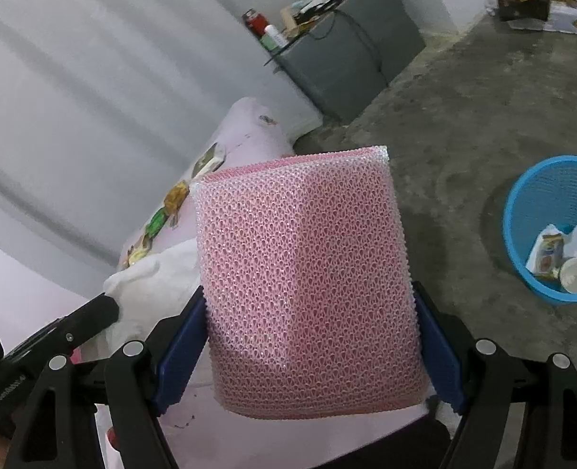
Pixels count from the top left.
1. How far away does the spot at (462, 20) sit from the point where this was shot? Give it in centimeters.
about 83.8cm
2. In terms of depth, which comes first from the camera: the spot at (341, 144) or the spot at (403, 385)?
the spot at (403, 385)
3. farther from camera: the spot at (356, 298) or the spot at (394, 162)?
the spot at (394, 162)
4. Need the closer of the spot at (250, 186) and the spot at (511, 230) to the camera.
the spot at (250, 186)
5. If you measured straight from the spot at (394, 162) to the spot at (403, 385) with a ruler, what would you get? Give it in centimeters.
about 88.9cm
